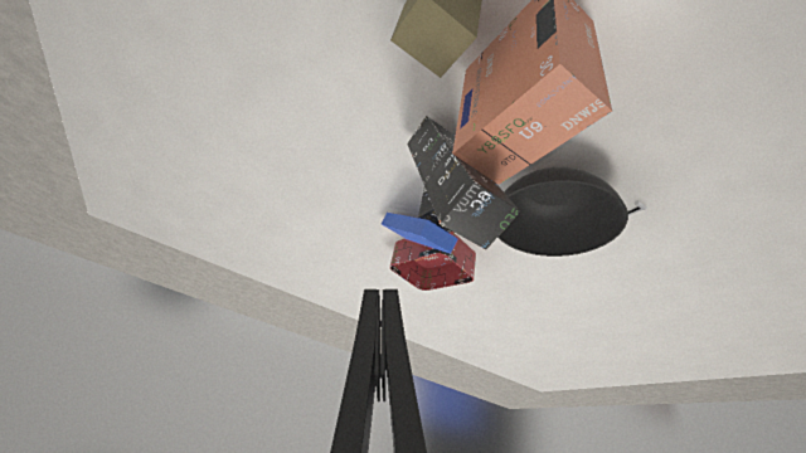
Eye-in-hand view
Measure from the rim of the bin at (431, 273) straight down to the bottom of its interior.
4.8 centimeters.

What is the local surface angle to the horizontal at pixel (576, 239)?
67 deg.

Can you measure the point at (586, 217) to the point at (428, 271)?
31.0 centimeters.

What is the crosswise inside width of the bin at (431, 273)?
9.8 centimeters.

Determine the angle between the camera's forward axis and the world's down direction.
56 deg.

